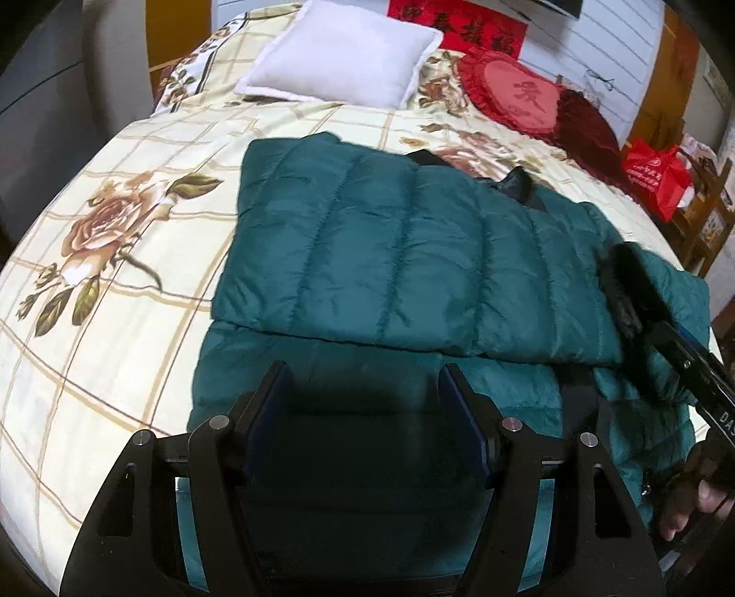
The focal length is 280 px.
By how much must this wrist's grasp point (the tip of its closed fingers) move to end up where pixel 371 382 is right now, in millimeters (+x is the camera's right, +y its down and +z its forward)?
(4, 4, 2)

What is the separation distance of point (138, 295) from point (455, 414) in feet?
0.771

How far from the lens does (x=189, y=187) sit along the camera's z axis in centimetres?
26.5

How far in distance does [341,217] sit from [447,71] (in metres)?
0.898

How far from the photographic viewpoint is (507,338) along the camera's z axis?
0.453 feet

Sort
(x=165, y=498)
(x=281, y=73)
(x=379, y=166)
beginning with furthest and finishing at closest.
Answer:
1. (x=281, y=73)
2. (x=379, y=166)
3. (x=165, y=498)

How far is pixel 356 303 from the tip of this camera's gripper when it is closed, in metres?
0.036

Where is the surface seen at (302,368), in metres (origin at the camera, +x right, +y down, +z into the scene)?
(-0.029, 0.033, 0.132)

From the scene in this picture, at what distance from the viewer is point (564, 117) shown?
660 millimetres

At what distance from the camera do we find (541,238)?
174mm

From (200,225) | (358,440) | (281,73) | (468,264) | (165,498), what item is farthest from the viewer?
(281,73)

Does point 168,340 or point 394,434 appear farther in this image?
point 168,340

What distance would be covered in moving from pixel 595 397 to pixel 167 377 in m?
0.269

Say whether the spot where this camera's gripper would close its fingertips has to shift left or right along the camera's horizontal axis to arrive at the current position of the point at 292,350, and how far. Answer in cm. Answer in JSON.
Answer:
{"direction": "left", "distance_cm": 3.5}

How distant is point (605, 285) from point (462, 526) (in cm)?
19.9

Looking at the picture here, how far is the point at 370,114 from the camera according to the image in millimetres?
456

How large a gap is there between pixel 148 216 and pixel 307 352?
25.5 centimetres

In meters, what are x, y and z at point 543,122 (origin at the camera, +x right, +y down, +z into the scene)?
(0.607, -0.603, 0.671)

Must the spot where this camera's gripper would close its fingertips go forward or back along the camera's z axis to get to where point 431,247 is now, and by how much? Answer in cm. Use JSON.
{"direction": "forward", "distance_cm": 2.4}

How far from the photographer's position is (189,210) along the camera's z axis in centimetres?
24.1

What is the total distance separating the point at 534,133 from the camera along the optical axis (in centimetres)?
69.7

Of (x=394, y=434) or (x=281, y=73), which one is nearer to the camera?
(x=394, y=434)

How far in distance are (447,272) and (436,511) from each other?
122 millimetres

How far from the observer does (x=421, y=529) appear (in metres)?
0.096

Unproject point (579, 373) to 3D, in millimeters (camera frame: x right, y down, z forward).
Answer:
(138, 46, 139)

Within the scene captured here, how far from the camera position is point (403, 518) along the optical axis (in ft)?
0.323

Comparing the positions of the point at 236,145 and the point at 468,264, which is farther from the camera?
the point at 236,145
